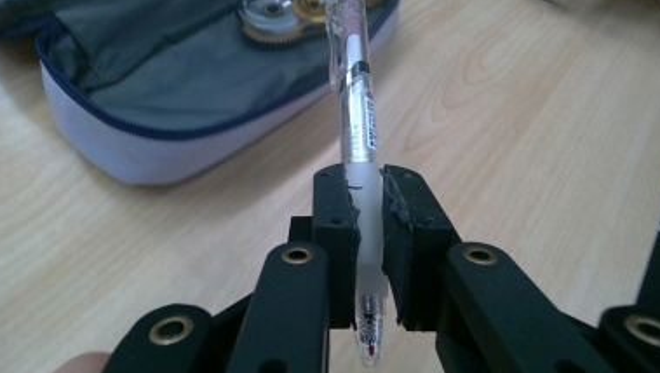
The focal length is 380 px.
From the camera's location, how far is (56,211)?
17.5 centimetres

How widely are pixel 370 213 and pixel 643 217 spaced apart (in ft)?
0.622

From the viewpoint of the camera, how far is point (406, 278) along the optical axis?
0.076m

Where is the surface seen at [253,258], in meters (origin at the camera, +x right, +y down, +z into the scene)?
(-0.035, 0.033, 0.170)

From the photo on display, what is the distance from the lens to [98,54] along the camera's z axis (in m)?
0.213

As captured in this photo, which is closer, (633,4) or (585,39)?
(585,39)

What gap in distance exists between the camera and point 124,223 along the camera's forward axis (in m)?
0.174

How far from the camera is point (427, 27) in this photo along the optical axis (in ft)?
0.925

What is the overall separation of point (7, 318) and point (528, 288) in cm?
18.6

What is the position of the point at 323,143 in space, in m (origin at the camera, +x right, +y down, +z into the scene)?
(-0.004, -0.024, 0.211)

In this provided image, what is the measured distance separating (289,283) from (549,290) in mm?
157

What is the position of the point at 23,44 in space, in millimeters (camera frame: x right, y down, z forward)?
(-193, -89, 236)

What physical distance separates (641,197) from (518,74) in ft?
0.350

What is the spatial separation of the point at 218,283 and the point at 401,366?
0.084 metres

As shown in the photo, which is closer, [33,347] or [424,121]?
[33,347]

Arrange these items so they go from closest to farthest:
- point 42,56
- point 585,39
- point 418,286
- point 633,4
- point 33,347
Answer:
point 418,286 → point 33,347 → point 42,56 → point 585,39 → point 633,4

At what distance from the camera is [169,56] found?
22.8 centimetres

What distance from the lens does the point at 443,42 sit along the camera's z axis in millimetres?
272

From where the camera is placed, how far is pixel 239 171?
19.6 cm

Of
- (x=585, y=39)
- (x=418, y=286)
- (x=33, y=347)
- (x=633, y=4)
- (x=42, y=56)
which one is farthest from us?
(x=633, y=4)

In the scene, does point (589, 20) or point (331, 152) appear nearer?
point (331, 152)

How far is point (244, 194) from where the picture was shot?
18.8 cm
